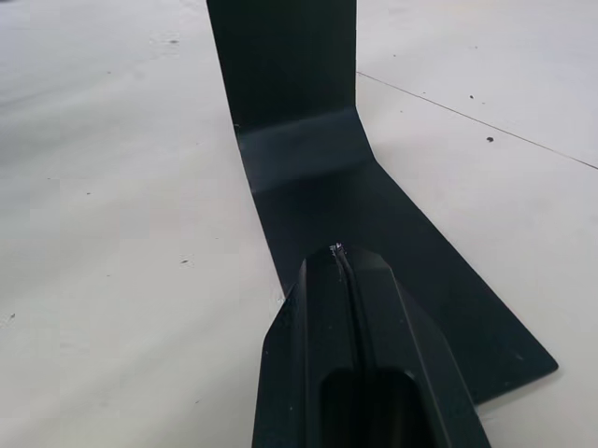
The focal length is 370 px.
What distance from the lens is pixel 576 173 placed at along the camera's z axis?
0.454 ft

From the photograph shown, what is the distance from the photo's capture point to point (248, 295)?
4.38 inches

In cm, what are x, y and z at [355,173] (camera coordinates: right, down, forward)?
(2.3, -1.8, 14.4)

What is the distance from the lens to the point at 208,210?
144 millimetres

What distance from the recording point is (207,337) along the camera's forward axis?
10.2 centimetres

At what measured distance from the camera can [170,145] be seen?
0.181 meters

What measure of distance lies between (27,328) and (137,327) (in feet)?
0.115

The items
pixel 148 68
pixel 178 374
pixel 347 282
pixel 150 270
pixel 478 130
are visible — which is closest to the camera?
pixel 347 282

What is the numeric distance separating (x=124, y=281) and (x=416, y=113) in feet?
0.493

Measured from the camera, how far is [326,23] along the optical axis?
13.4 centimetres

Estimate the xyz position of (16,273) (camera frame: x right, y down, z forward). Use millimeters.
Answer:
(-98, 19, 127)

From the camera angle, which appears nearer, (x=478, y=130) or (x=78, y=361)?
(x=78, y=361)

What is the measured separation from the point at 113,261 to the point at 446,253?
110 mm

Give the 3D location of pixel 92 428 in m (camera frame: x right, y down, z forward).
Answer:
(-0.049, 0.050, 0.087)

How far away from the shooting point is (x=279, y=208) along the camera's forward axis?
13.3cm

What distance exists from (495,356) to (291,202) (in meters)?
0.079

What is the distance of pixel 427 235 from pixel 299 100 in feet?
0.234

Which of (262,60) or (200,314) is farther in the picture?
(262,60)

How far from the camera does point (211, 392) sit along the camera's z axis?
90 millimetres

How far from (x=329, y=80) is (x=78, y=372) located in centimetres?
12.9

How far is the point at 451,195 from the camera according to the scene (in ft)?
0.450

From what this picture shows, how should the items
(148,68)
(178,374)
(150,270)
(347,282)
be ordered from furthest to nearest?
(148,68), (150,270), (178,374), (347,282)

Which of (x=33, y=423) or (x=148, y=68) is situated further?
(x=148, y=68)
